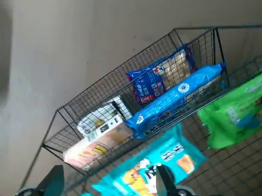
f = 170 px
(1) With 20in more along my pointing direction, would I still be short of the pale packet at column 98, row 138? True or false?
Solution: False
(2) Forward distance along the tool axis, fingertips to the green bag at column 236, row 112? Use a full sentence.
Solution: In the pointing direction, the distance still to close between the jaws and the green bag at column 236, row 112 is 0.5in.
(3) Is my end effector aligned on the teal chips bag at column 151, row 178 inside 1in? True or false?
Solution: False
